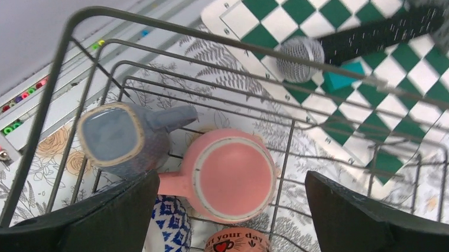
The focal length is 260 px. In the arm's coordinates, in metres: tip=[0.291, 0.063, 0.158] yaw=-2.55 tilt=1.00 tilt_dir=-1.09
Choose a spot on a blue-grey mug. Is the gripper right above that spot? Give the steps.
Blue-grey mug: pixel (123, 130)
Where the gripper would land: (224, 176)
Gap right in the picture ≈ -0.070 m
Gap up in the picture ≈ 0.032 m
Picture right, in the arm's axes = (cos(yaw), sin(yaw)) = (cos(-2.55), sin(-2.55)) = (-0.830, -0.558)
Picture up, in the arm's axes = (-sin(yaw), cos(yaw)) = (0.558, -0.830)
Move = gap right × picture right + gap up × picture up = -0.070 × (-0.830, -0.558) + 0.032 × (0.558, -0.830) = (0.076, 0.013) m
Target = tip + move = (0.291, 0.063) + (0.076, 0.013) = (0.367, 0.076) m
Length of the move = √(0.076² + 0.013²) = 0.077 m
Lined up (within 0.02 m)? 0.077 ≥ 0.02, so no
